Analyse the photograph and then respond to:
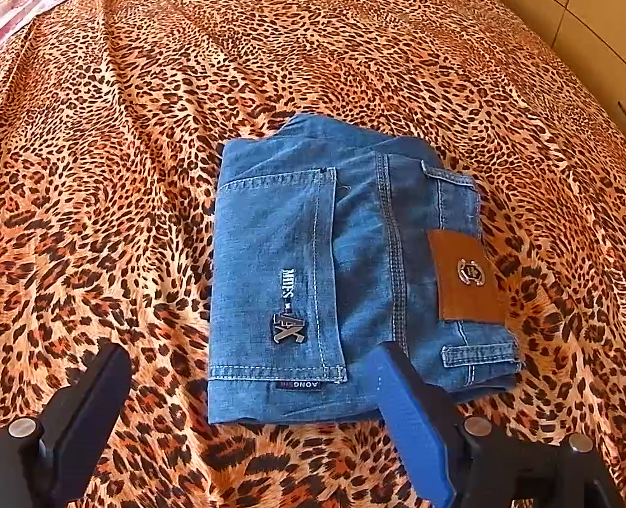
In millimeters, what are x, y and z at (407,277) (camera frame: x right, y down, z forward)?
(60, 15, 246)

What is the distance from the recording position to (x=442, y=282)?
0.253 metres

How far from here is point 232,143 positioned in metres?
0.310

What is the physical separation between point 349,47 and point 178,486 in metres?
0.526

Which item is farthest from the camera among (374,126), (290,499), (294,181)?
(374,126)

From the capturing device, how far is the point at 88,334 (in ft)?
0.815

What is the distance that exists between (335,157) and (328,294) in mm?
112

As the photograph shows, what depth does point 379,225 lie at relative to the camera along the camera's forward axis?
259 mm

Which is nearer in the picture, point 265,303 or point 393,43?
point 265,303

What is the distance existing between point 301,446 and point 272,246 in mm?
129

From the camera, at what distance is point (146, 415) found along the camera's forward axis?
22.1 cm

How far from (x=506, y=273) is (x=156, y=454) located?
29.9cm

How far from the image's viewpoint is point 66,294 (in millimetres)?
264

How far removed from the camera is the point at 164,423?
0.220m

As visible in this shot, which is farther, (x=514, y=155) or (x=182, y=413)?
(x=514, y=155)

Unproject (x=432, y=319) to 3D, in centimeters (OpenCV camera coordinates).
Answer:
(7.6, 4.1, 23.8)

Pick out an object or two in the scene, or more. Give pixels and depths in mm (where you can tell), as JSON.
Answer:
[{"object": "leopard-print bed cover", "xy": [142, 113]}, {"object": "blue denim pants", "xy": [332, 272], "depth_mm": 241}]

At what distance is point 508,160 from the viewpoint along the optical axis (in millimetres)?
384
